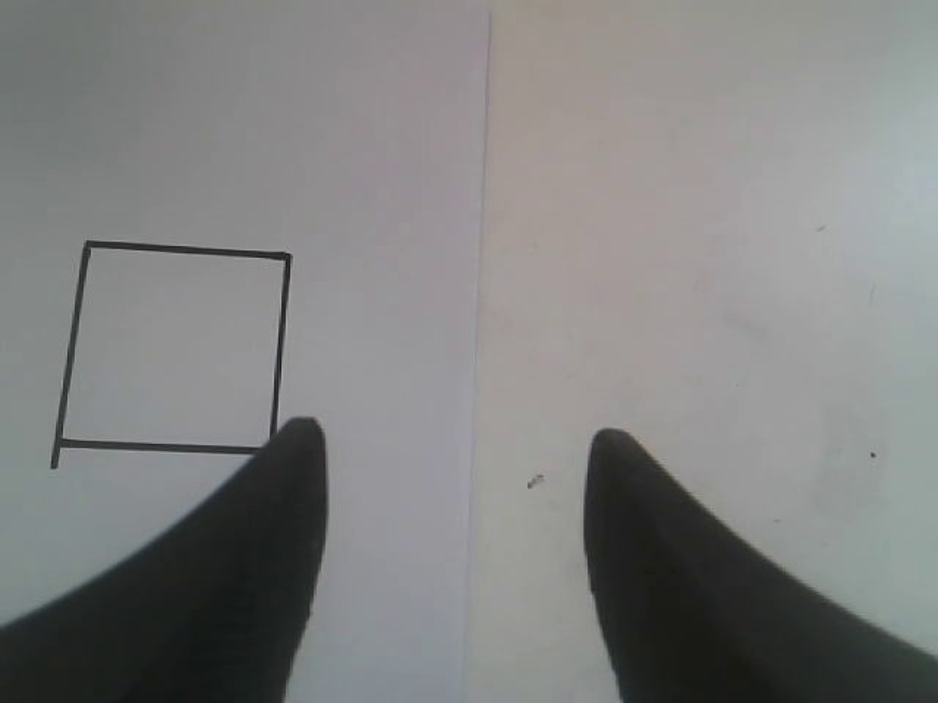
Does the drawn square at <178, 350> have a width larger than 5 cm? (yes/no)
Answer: Yes
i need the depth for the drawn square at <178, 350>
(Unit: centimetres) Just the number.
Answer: 30.1
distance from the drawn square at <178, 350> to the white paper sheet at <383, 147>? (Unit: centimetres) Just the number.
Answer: 12.5
